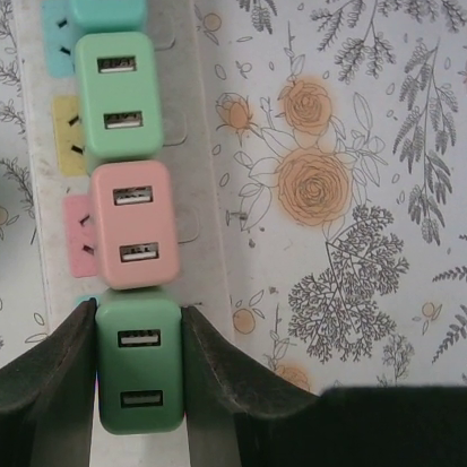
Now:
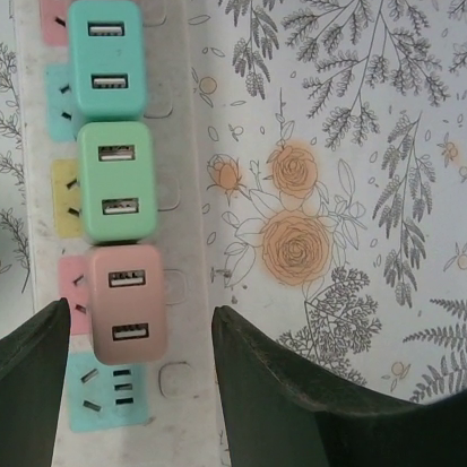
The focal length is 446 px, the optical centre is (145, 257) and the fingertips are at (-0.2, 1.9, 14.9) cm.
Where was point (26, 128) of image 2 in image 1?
[24, 65]
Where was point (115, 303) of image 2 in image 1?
[122, 222]
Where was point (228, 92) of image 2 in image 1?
[234, 28]
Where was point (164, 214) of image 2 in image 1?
[171, 148]
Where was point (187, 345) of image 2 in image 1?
[201, 285]
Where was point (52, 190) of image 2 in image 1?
[54, 127]
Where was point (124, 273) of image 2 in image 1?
[129, 191]
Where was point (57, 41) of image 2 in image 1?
out of view
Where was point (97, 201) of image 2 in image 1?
[99, 116]
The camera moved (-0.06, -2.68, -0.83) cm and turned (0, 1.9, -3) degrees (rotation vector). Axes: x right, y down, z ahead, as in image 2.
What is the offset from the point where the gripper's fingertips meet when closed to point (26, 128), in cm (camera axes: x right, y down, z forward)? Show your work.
In image 1: (24, 65)
Lens distortion: small
With the camera's turn undone = (24, 65) rotated by (0, -1.9, 3) degrees = (18, 57)
Shift in y = 57 - 128 = -71 px
Pixels from centre = 57 - 257 = -200 px
Depth = (focal length * move down - pixels from centre * move ahead) / shift = (446 * (-2.68) - (-200) * (-0.83)) / (-71) = (-1195.28 - 166) / (-71) = -1361.28 / (-71) = 19.2 cm
Right of the camera = (x - centre x) * depth / focal length = (26 - 145) * 19.2 / 446 = -5.1 cm
Down from the camera = (y - centre y) * depth / focal length = (128 - 257) * 19.2 / 446 = -5.6 cm
From the fingertips = (right, down, depth) - fingertips = (-5.1, -5.6, 19.2) - (-0.2, 1.9, 14.9) = (-4.9, -7.5, 4.3) cm
Between the fingers? no
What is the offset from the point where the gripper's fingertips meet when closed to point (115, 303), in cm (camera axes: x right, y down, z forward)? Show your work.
In image 1: (122, 222)
Lens distortion: small
With the camera's turn undone = (122, 222) rotated by (0, -1.9, 3) degrees = (109, 220)
Shift in y = 220 - 303 = -83 px
Pixels from centre = 220 - 257 = -37 px
Depth = (focal length * move down - pixels from centre * move ahead) / shift = (446 * (-2.68) - (-37) * (-0.83)) / (-83) = (-1195.28 - 30.71) / (-83) = -1225.99 / (-83) = 14.8 cm
Right of the camera = (x - centre x) * depth / focal length = (115 - 145) * 14.8 / 446 = -1.0 cm
Down from the camera = (y - centre y) * depth / focal length = (303 - 257) * 14.8 / 446 = 1.5 cm
From the fingertips = (right, down, depth) - fingertips = (-1.0, 1.5, 14.8) - (-0.2, 1.9, 14.9) = (-0.8, -0.4, -0.1) cm
Between the fingers? yes
